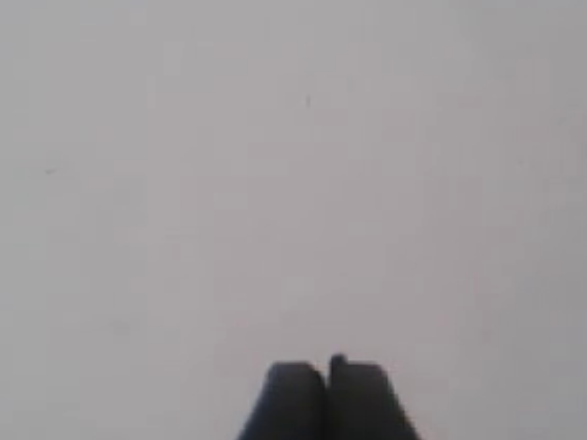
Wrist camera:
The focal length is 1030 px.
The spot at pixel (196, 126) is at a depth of 34.7 centimeters.
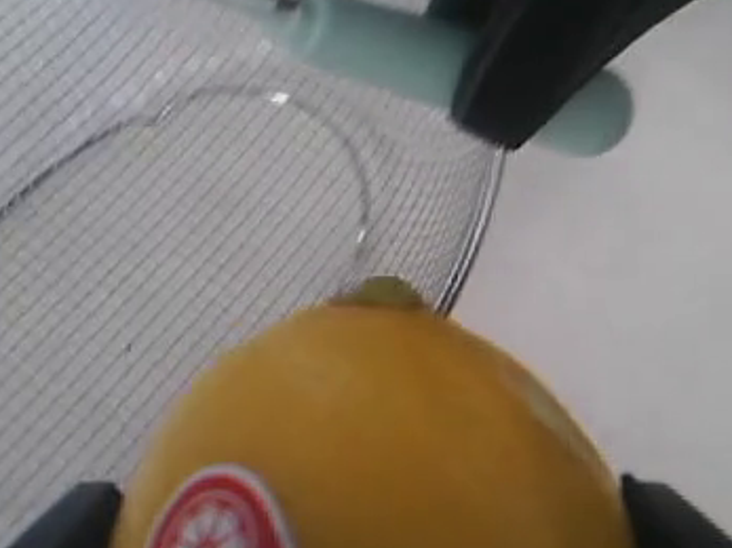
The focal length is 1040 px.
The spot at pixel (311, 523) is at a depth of 8.8 centimeters.
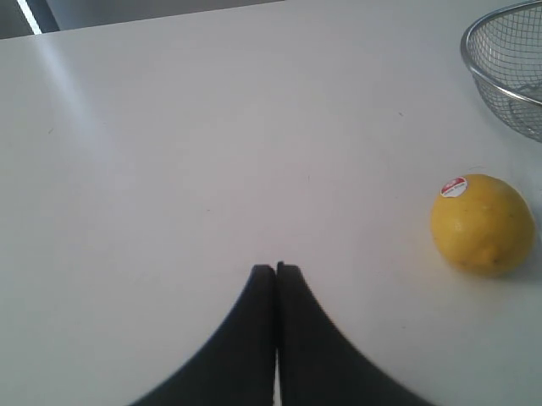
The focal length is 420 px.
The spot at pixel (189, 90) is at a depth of 49.3 centimeters.
